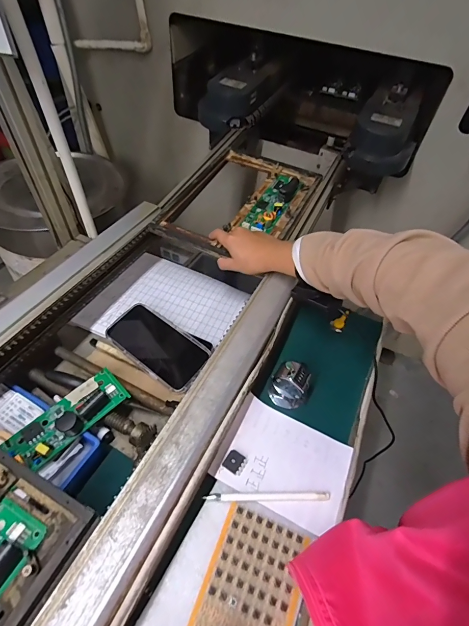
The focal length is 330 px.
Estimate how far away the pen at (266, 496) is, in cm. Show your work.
Edge pixels: (203, 498), (330, 496)
Real span parallel to the image plane ≈ 13.5 cm
Apparent span = √((330 - 203)² + (498 - 496)²) = 127 px
Depth = focal length · real span / apparent span = 330 · 13.5 / 127 = 35.1 cm
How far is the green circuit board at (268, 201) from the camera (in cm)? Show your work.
Edge pixels: (292, 176), (253, 231)
Real span parallel to the image plane ≈ 12.4 cm
Apparent span = √((292 - 253)² + (231 - 176)²) = 67 px
Depth = focal length · real span / apparent span = 330 · 12.4 / 67 = 61.1 cm
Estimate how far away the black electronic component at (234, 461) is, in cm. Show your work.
Edge pixels: (224, 458), (242, 470)
Real span parallel to the image plane ≈ 2.4 cm
Apparent span = √((242 - 224)² + (470 - 458)²) = 22 px
Depth = focal length · real span / apparent span = 330 · 2.4 / 22 = 36.0 cm
